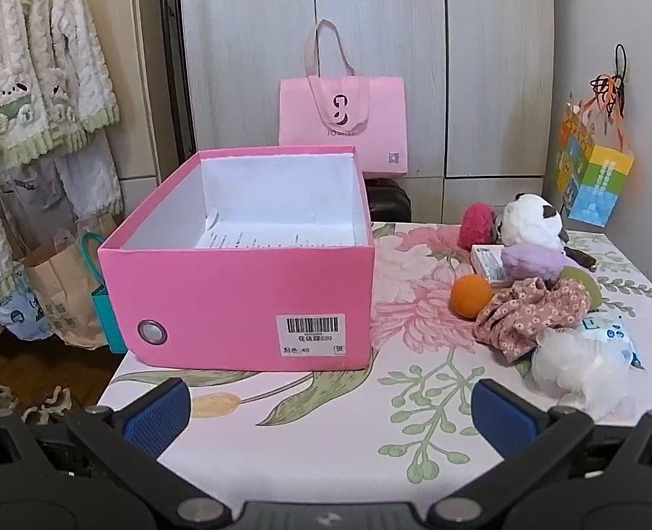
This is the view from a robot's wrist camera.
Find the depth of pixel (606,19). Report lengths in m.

0.795m

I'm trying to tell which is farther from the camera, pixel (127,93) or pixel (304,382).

pixel (127,93)

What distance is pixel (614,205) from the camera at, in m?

0.870m

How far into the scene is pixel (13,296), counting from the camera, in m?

1.063m

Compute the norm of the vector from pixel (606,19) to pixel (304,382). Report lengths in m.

1.105m

